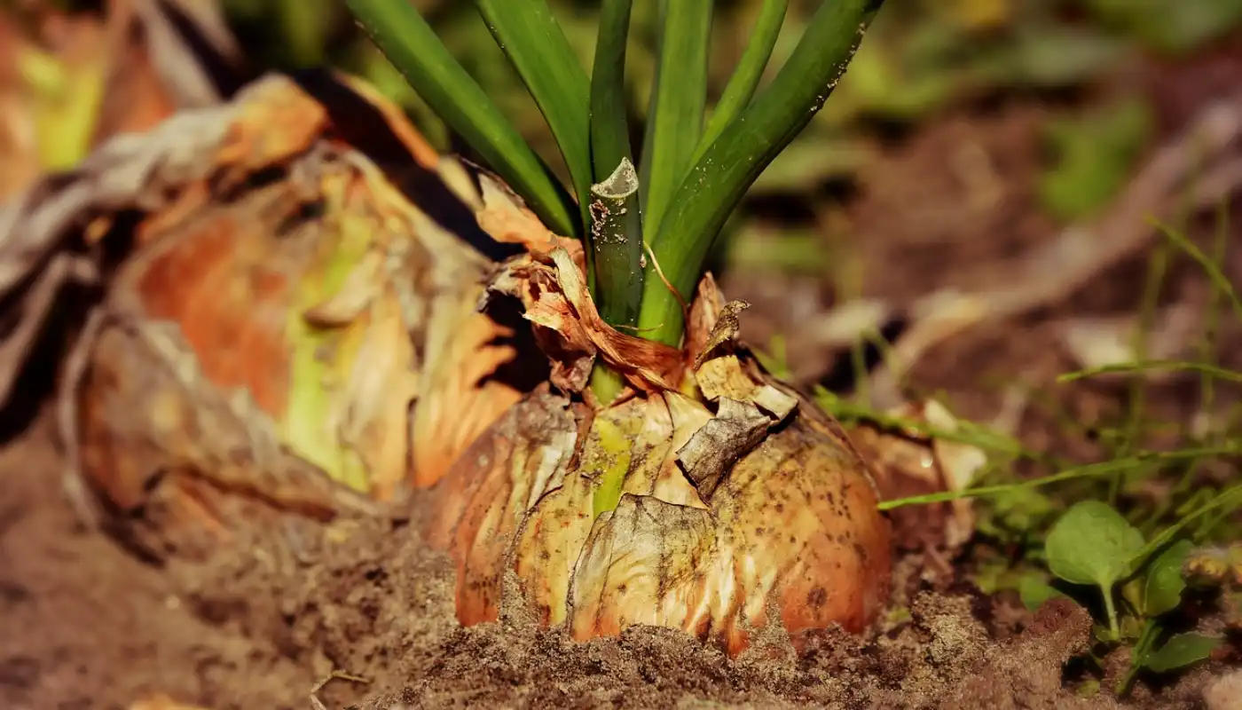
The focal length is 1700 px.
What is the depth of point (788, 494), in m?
0.284
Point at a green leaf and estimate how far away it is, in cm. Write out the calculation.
Position in the image: (617, 242)
Endpoints: (621, 158), (623, 325)
Apparent size = √((623 − 621)² + (325 − 158)²) = 167 px
Actual size ≈ 2.7 cm
Distance from the camera = focal length × actual size / apparent size = 1700 × 2.7 / 167 = 27.5 cm
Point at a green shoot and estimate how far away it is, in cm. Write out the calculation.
Position in the image: (1093, 551)
Endpoints: (1080, 502), (1118, 638)
Apparent size = √((1118 − 1080)² + (638 − 502)²) = 141 px
Actual size ≈ 2.4 cm
Distance from the camera = focal length × actual size / apparent size = 1700 × 2.4 / 141 = 28.9 cm
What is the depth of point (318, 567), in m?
0.315
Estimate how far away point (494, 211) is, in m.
0.298
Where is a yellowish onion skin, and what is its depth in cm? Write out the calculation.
Position in the image: (664, 529)
Endpoints: (437, 517), (888, 548)
Apparent size = √((888 − 437)² + (548 − 517)²) = 452 px
Actual size ≈ 7.5 cm
Distance from the camera = focal length × actual size / apparent size = 1700 × 7.5 / 452 = 28.2 cm
